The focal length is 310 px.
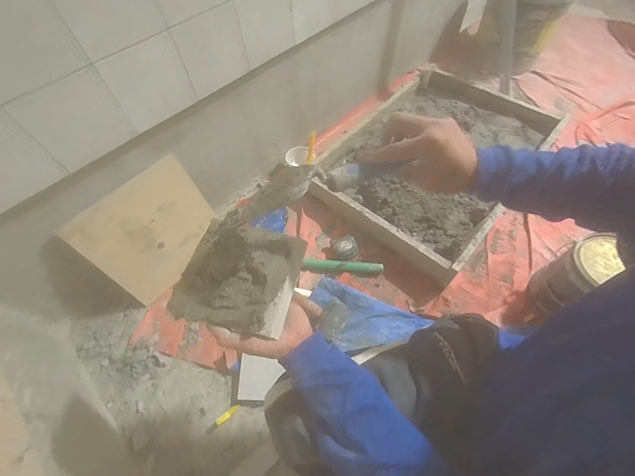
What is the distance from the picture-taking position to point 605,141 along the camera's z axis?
1073 mm

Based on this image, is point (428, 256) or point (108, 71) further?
point (428, 256)

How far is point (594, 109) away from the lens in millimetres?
1172

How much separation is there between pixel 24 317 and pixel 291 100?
0.882 metres

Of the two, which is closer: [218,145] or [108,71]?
[108,71]

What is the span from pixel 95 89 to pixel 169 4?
0.659ft

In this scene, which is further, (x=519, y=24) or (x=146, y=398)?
(x=519, y=24)

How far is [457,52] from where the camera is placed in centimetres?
130.1

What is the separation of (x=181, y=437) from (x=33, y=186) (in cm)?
59.7

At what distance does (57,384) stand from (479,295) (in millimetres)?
1001

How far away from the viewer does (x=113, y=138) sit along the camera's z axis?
1.969 feet

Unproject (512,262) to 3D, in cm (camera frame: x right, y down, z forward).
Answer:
(53.9, 6.8, 86.3)

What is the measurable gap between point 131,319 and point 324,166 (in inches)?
27.38

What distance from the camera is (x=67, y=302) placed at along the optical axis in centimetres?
76.1

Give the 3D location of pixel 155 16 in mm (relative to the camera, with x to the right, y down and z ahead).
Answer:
(-289, -395, 538)

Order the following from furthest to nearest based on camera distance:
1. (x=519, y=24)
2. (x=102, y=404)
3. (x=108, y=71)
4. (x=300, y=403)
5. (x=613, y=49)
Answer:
1. (x=613, y=49)
2. (x=519, y=24)
3. (x=102, y=404)
4. (x=108, y=71)
5. (x=300, y=403)

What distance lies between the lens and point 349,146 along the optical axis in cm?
103.6

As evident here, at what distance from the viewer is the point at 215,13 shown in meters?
0.607

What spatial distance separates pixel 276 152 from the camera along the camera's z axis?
39.94 inches

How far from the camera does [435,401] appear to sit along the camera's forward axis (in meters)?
0.418

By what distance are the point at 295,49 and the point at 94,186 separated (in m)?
0.608

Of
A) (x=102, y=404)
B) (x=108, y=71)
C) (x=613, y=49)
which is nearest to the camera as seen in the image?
(x=108, y=71)

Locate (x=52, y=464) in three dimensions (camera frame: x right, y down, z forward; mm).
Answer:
(-399, 341, 455)
